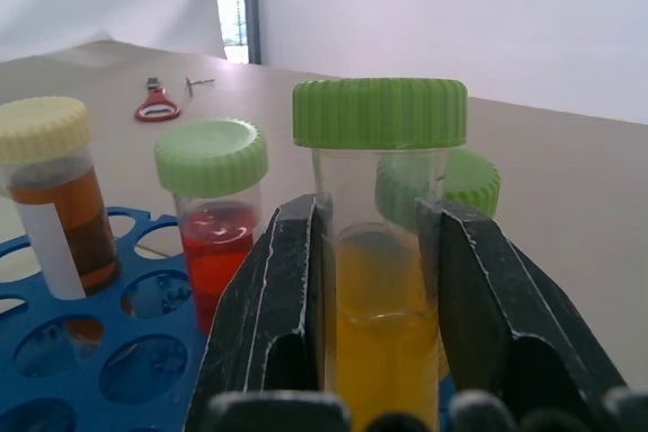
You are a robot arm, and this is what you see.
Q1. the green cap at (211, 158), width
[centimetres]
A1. 3.3

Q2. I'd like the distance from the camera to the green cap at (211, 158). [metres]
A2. 0.128

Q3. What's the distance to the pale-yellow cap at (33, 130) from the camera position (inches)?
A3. 5.5

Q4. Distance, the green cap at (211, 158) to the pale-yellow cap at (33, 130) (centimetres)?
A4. 6.1

